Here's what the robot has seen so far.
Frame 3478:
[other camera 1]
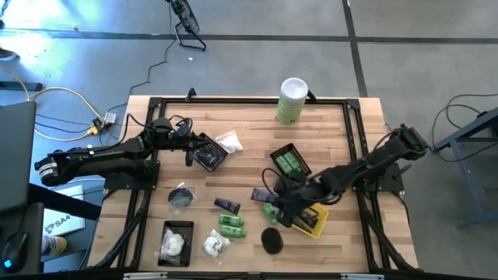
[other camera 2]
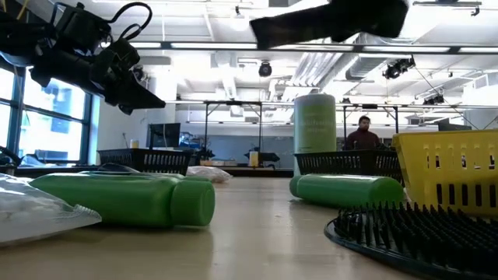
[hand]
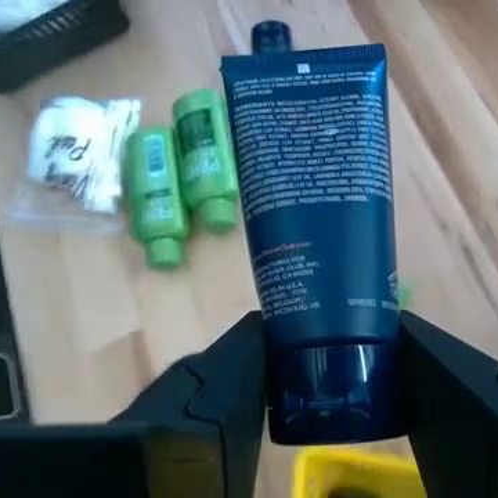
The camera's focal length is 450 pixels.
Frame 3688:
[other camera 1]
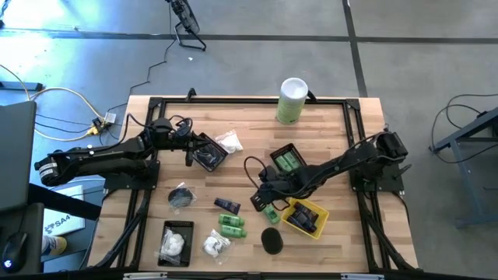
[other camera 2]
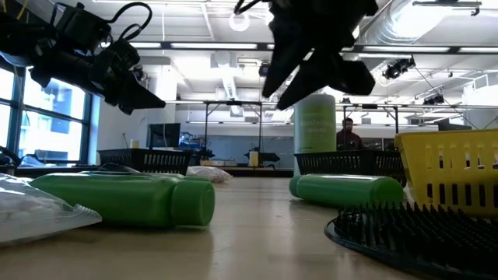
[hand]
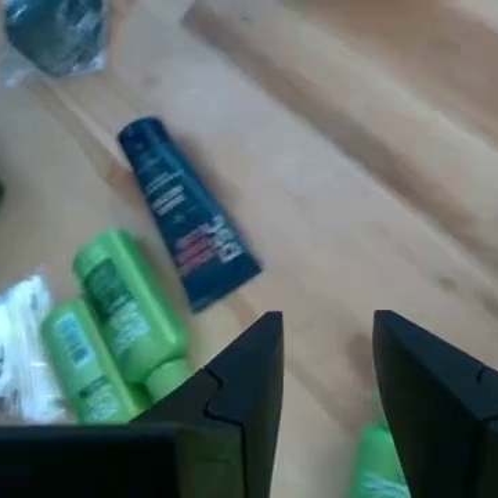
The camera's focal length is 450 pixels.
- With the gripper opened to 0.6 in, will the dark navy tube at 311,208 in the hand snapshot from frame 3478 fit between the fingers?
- No
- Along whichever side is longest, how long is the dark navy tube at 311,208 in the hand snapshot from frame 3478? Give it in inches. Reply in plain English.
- At full length, the dark navy tube at 311,208 in the hand snapshot from frame 3478 measures close to 3.2 in.
